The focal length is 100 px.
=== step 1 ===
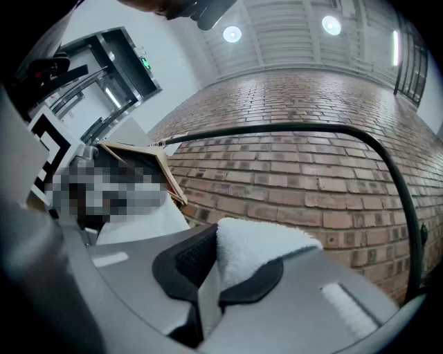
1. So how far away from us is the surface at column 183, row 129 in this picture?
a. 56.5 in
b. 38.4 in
b.
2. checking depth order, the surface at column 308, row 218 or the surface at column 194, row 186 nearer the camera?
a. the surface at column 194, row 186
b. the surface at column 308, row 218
b.
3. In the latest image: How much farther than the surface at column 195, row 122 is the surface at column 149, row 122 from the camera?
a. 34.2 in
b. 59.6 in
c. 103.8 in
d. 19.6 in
a.
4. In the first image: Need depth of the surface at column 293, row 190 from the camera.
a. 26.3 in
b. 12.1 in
b.
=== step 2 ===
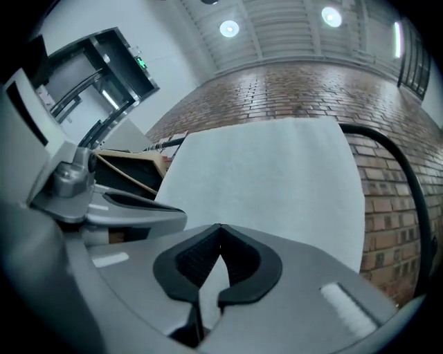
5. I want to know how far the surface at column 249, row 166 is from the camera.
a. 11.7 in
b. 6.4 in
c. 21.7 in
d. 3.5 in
b.
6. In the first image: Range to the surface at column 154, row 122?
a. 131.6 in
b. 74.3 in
b.
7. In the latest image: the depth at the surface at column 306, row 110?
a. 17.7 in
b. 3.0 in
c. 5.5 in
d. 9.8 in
a.
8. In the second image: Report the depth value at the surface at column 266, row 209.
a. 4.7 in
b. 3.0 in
a.
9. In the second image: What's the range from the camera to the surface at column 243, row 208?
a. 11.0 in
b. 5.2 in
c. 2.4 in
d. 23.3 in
b.
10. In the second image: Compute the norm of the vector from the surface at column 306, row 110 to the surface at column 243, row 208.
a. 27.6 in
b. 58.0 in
a.
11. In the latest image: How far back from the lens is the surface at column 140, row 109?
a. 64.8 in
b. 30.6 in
a.
